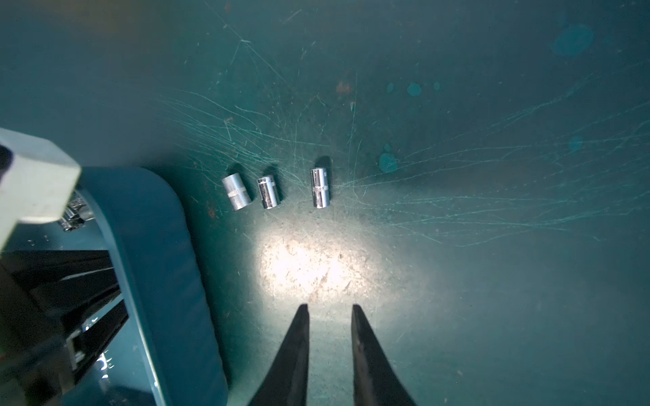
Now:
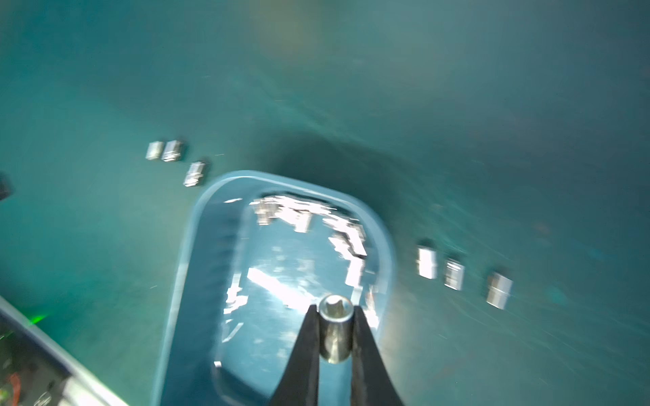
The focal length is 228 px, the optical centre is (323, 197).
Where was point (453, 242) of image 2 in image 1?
[262, 154]
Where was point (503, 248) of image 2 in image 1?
[315, 135]
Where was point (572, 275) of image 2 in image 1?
[400, 130]
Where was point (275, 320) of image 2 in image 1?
hidden
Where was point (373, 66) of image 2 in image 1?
out of view
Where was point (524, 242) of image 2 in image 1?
[334, 115]
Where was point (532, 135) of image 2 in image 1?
out of view
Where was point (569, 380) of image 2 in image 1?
[434, 253]
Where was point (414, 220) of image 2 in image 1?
[212, 149]
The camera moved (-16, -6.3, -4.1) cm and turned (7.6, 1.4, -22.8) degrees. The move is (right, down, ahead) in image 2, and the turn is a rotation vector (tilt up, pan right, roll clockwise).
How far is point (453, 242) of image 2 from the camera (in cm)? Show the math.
In image 1: (262, 154)
Lens distortion: small
With the camera's turn undone = (262, 154) rotated by (-7.6, -1.4, 22.8) degrees = (273, 163)
Disparity in x = 273 - 453 = -180 px
Pixels from centre = 273 - 323 = -50 px
Depth = (focal length * move right - pixels from centre * move ahead) / disparity = (228 * (-16) - (-50) * (-4.1)) / (-180) = (-3648 - 205) / (-180) = -3853 / (-180) = 21.4 cm
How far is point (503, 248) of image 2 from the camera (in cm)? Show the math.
In image 1: (315, 135)
Lens distortion: small
With the camera's turn undone = (315, 135) rotated by (-7.6, -1.4, 22.8) degrees = (328, 166)
Disparity in x = 328 - 503 = -175 px
Pixels from centre = 328 - 323 = 5 px
Depth = (focal length * move right - pixels from centre * move ahead) / disparity = (228 * (-16) - 5 * (-4.1)) / (-175) = (-3648 - (-20.5)) / (-175) = -3627.5 / (-175) = 20.7 cm
